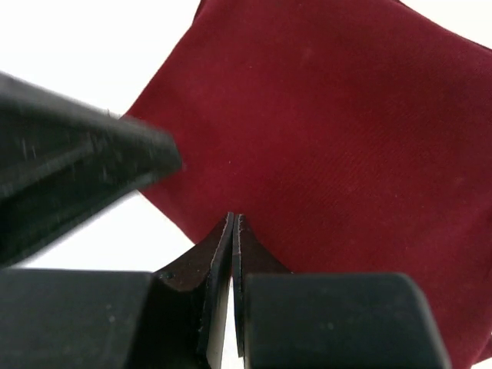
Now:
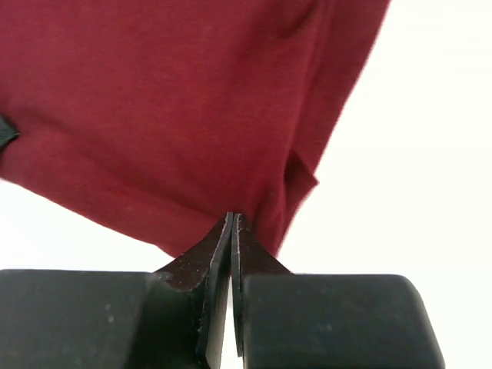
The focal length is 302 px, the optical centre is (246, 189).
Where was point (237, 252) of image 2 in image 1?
on the gripper
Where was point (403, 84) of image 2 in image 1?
out of view
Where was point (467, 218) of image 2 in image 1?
out of view
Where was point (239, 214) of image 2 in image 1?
on the gripper
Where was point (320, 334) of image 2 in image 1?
on the gripper
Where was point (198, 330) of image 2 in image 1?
on the gripper
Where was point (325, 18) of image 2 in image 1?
out of view
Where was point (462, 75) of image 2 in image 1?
out of view
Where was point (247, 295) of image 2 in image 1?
on the gripper
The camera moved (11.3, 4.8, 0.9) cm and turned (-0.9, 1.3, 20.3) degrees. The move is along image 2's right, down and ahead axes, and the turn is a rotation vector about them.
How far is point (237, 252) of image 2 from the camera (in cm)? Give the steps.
In image 1: it moves with the camera, so can't triangulate
Depth ≈ 9.5 cm
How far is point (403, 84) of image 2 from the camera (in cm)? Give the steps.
In image 1: out of view, so can't triangulate
Depth ≈ 14.1 cm
